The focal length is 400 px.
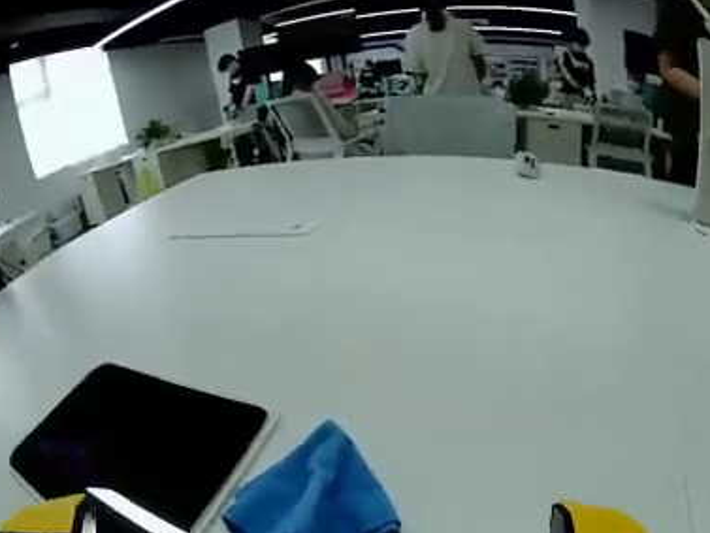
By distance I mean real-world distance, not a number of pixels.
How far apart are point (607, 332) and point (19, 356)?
2.336 ft

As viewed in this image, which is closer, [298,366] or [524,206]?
[298,366]

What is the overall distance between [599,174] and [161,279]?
3.321ft

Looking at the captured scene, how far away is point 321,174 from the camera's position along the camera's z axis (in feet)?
3.308

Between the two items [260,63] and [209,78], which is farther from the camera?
[209,78]

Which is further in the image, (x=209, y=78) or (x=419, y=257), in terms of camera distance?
(x=209, y=78)

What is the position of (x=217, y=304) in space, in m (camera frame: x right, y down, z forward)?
(-0.162, 0.042, 0.448)

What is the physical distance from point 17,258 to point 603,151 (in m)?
3.804

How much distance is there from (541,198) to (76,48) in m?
5.819

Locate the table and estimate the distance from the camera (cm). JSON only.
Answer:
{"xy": [469, 304], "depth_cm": 38.9}

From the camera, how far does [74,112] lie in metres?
3.864

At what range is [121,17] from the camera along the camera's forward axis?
3.817 meters

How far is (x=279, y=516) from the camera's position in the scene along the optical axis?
18.5cm

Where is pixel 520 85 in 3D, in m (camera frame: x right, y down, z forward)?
(1.396, -1.536, 2.865)

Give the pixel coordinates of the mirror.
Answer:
(140, 449)

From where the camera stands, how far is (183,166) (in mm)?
3932

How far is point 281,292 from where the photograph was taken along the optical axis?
45.1cm

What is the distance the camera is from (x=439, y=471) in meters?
0.221

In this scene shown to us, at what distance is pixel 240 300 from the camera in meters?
0.448
